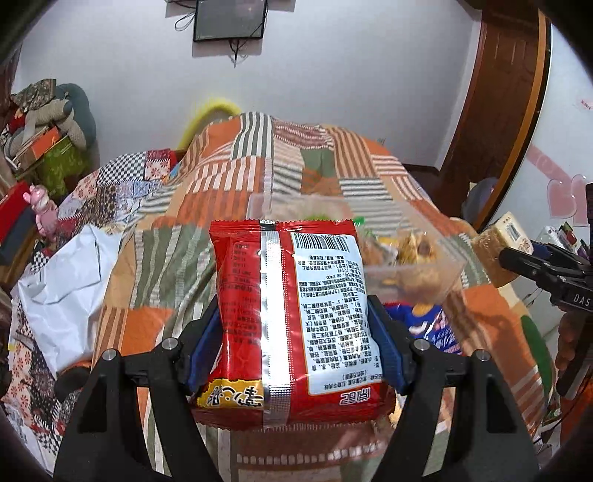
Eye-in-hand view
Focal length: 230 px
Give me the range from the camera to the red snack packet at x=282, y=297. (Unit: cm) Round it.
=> 10
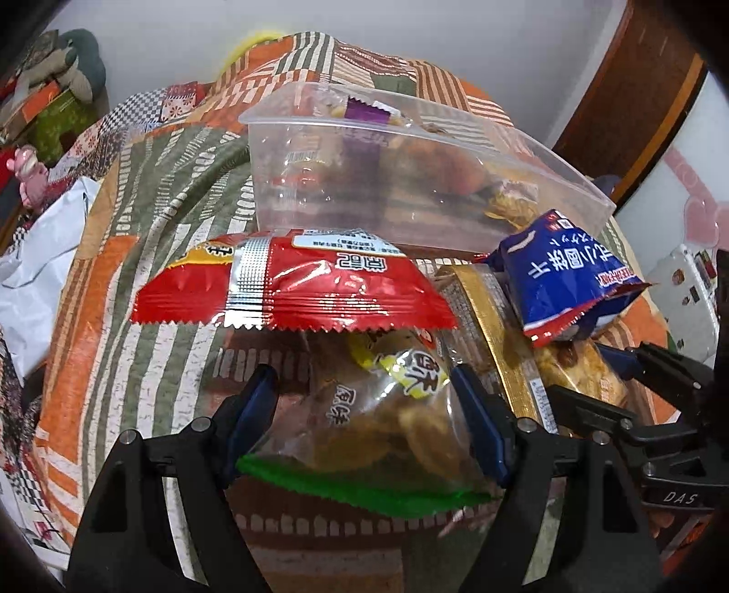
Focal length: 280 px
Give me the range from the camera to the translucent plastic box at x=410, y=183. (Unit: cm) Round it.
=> 14
